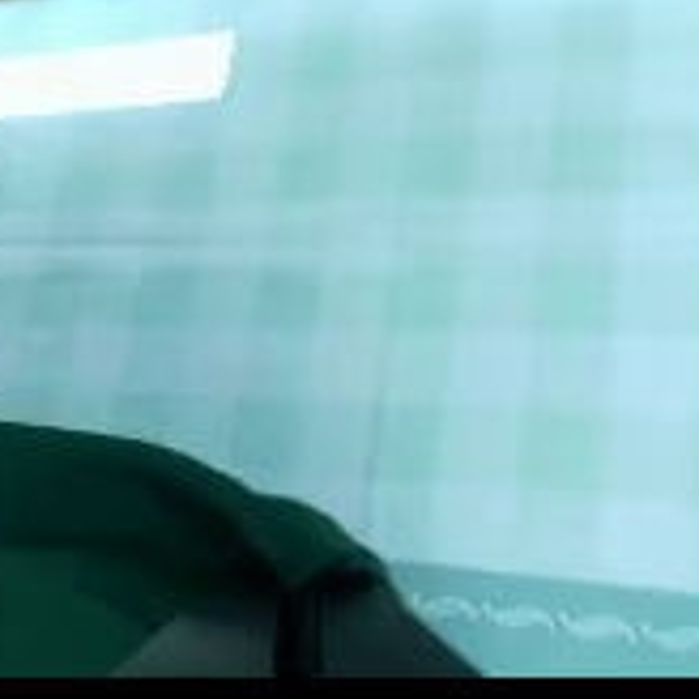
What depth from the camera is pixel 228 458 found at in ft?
1.728

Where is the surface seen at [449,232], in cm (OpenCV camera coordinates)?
(5.4, -6.3, 53.3)

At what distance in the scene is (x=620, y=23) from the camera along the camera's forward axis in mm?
540

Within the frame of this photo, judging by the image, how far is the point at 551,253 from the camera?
0.511 metres

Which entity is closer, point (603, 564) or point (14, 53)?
point (603, 564)

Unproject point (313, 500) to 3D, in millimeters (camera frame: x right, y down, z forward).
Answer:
(-19, 78, 502)

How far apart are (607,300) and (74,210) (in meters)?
0.334

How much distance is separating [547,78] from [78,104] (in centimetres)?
30.5

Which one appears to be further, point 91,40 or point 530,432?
point 91,40

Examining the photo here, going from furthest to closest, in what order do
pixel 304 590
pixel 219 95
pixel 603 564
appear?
pixel 219 95 > pixel 603 564 > pixel 304 590

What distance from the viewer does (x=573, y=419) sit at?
47.6 centimetres

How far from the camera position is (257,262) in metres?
0.564

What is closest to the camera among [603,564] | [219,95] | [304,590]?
[304,590]

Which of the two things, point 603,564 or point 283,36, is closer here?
point 603,564

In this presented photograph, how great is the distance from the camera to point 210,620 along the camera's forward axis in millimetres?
147

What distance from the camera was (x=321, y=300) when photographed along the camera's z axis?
0.544m

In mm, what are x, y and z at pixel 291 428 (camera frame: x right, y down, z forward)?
(-31, 42, 520)

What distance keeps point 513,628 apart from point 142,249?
1.020 ft

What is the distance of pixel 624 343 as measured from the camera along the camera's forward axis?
0.483 metres

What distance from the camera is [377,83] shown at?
0.585m

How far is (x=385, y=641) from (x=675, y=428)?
348mm

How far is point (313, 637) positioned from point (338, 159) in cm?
44.0

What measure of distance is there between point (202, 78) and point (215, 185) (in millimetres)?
77
